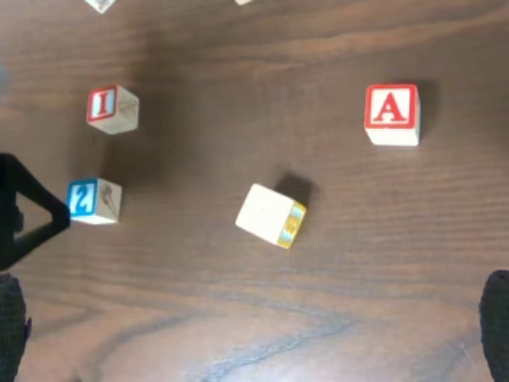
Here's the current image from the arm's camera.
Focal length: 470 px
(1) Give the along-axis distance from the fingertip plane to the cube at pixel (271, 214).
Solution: ~7.0 inches.
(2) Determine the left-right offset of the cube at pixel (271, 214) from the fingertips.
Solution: Right: 0.6 inches.
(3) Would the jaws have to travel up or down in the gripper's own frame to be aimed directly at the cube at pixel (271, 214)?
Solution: Down.
